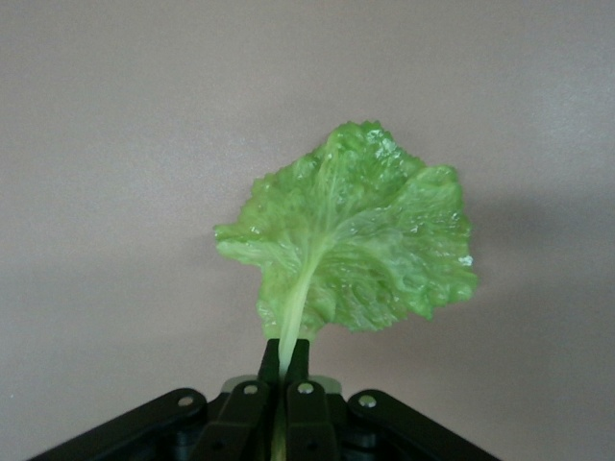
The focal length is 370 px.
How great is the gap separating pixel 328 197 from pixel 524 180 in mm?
118

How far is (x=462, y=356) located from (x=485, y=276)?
4.9 cm

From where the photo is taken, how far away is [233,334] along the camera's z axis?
0.749ft

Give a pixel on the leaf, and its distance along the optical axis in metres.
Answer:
(356, 245), 0.158 metres

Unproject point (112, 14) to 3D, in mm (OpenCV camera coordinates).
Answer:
(-117, -130, 218)

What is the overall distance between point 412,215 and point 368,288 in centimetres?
3.7

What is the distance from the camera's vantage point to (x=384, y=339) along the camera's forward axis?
218mm

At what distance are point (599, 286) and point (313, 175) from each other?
0.17 m

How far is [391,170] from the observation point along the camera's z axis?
0.543ft

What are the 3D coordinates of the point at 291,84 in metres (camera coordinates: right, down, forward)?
(-0.011, -0.085, 0.211)

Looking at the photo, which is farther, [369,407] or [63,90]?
[63,90]

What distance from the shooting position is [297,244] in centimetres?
15.8

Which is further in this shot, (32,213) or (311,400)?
(32,213)

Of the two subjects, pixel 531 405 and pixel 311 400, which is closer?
pixel 311 400

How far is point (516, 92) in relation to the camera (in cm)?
19.8

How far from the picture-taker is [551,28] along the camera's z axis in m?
0.19

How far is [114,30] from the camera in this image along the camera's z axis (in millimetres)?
219

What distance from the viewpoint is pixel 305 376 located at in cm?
13.0
